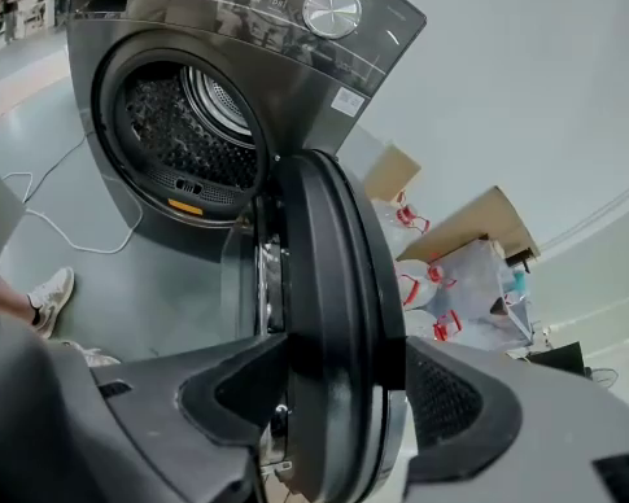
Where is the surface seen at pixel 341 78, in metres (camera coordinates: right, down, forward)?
(0.028, -0.232, 0.205)

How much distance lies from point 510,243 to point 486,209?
0.300 metres

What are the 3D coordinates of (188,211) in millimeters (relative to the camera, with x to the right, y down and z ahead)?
(-357, -106, 511)

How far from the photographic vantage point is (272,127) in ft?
0.927

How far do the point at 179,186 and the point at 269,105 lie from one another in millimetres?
370

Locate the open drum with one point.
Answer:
[195,125]

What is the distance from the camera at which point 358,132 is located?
0.704 metres

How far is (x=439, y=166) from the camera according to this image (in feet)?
2.664

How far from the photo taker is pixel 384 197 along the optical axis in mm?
1024

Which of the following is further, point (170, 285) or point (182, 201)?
point (170, 285)

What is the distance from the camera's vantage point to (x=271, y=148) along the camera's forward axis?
0.321 m

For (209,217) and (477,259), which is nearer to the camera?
(209,217)

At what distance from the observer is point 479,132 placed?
0.611 meters

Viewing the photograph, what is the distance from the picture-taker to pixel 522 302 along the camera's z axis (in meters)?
0.621

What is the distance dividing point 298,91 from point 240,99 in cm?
9.1

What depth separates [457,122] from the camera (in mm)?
636

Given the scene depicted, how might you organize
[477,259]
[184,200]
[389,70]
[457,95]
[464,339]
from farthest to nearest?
[477,259]
[464,339]
[457,95]
[184,200]
[389,70]

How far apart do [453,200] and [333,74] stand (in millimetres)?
1018
